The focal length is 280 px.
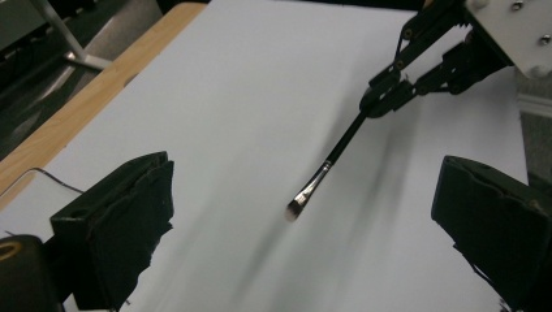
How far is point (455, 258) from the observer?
235 mm

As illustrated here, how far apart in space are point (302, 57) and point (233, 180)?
220 mm

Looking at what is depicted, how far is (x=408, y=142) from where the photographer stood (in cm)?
30.9

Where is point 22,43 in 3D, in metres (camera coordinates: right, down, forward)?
(-1.569, -0.699, 1.740)

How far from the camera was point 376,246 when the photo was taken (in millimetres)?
247

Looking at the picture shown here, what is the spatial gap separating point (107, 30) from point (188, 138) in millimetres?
1918

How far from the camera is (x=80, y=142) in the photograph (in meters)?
0.357

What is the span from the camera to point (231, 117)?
1.167 ft

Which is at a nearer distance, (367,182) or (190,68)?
(367,182)

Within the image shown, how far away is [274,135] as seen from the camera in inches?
13.07

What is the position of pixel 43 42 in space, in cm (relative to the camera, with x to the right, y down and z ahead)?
(-146.9, -72.2, 177.1)

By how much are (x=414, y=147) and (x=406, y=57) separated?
0.125 m

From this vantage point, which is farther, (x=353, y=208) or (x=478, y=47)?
(x=353, y=208)

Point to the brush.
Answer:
(332,156)

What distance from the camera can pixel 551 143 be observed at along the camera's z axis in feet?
3.145

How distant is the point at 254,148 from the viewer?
32.3 centimetres

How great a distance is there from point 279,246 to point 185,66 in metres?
0.312

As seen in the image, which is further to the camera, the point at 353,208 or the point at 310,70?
the point at 310,70
